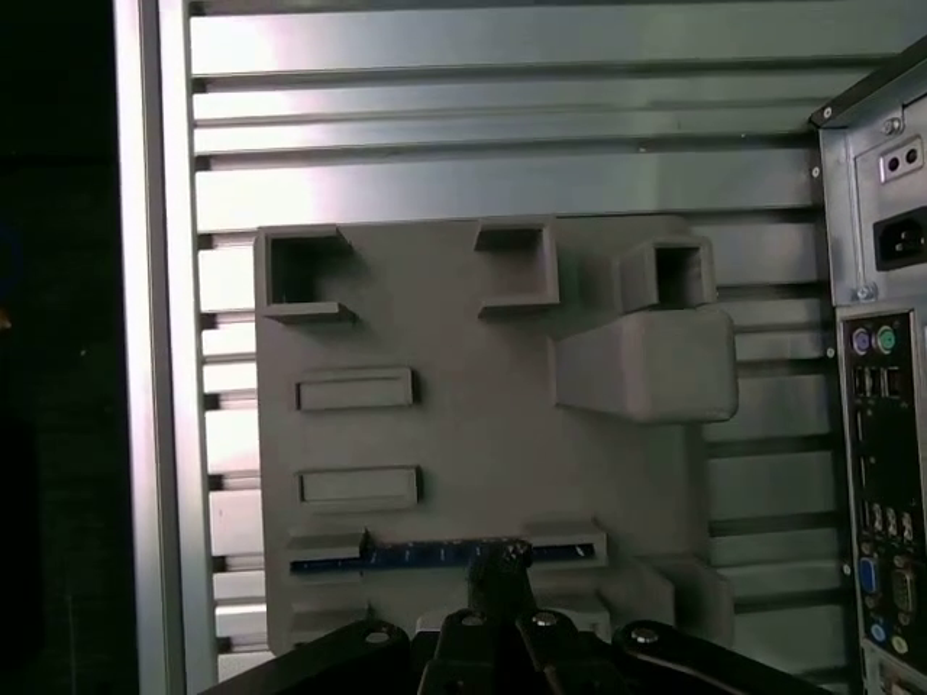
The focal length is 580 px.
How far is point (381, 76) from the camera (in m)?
0.291
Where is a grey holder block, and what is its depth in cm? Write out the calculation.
Pixel: (652, 368)
Edge pixels: (642, 313), (647, 423)
Span in pixels = sqrt((647 - 642)^2 + (423 - 313)^2) = 110 px
Actual span ≈ 2.8 cm
Depth = focal length * actual span / span in pixels = 580 * 2.8 / 110 = 14.8 cm
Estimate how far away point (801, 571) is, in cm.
29.0
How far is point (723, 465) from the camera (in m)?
0.290
